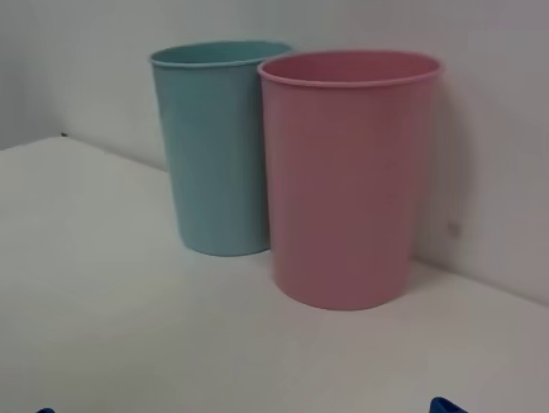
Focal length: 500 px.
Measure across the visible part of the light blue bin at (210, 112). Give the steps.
Actual size: about 26.5 cm
Edges: (220, 42), (220, 255)
Apparent size = 255 - 42 = 213 px
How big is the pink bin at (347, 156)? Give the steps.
Actual size: about 26.1 cm
Edges: (350, 51), (350, 308)
Apparent size = 308 - 51 = 257 px
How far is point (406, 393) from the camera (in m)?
0.40
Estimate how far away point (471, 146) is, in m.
0.48
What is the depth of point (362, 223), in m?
0.45
